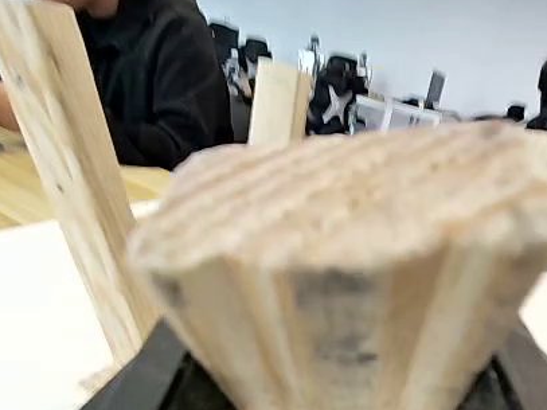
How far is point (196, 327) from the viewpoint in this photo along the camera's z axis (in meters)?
0.058

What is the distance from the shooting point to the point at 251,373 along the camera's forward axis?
62 millimetres

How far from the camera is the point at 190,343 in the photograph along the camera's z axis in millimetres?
61

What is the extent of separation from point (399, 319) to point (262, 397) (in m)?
0.031

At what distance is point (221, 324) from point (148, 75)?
89.2cm

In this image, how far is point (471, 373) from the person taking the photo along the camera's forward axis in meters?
0.057

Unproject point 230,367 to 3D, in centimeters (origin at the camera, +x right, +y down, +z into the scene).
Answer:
(-0.7, 2.5, 6.3)

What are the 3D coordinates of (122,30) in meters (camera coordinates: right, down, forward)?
(-0.289, -0.338, 0.897)

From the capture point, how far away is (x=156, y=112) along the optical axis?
34.40 inches

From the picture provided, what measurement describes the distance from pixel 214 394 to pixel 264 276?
3.2cm

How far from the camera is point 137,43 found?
34.90 inches

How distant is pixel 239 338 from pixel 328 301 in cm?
1.6

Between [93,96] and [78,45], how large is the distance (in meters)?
0.016

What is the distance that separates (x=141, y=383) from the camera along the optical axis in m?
0.061

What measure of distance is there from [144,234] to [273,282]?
0.77 inches

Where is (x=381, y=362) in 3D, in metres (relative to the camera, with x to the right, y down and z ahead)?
(0.015, 0.022, 0.054)

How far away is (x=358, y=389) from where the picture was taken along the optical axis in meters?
0.059

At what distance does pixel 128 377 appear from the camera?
0.063m
